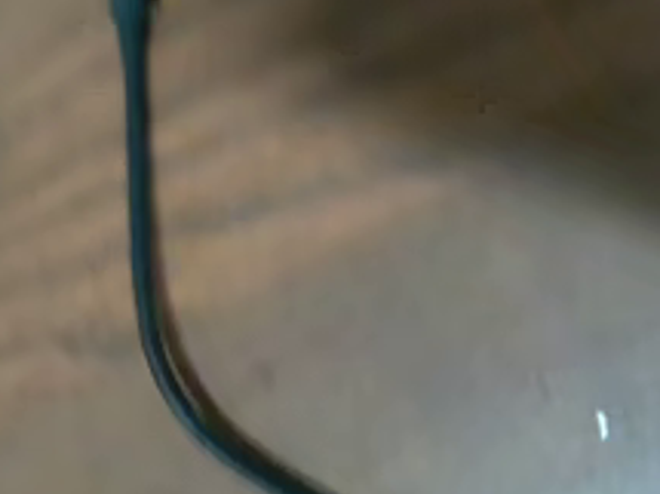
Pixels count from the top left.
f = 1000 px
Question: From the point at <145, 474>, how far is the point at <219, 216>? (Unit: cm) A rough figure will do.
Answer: Estimated: 6 centimetres.

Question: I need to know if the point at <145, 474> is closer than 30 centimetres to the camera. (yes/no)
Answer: Yes.

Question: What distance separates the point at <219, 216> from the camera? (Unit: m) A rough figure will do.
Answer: 0.21 metres from the camera.

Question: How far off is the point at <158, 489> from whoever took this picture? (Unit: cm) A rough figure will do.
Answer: Roughly 22 centimetres.

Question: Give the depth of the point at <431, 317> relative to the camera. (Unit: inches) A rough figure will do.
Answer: Roughly 8 inches from the viewpoint.

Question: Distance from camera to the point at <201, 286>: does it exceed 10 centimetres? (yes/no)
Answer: Yes.

